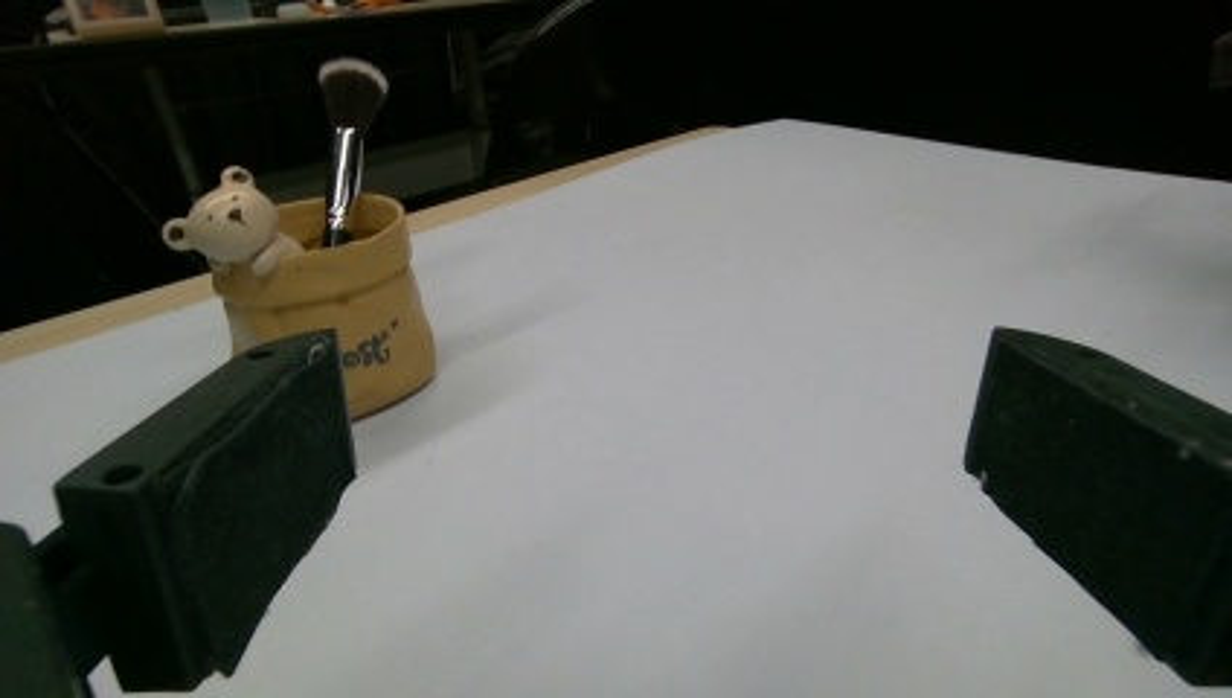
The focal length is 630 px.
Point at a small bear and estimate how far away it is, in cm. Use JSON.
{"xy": [228, 228], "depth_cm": 20.8}
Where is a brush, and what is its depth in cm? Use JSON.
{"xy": [353, 79], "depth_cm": 27.6}
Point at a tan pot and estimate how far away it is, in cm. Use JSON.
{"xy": [344, 286], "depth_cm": 23.8}
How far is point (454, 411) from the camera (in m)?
0.263
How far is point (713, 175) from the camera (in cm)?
52.2
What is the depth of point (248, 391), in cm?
7.3
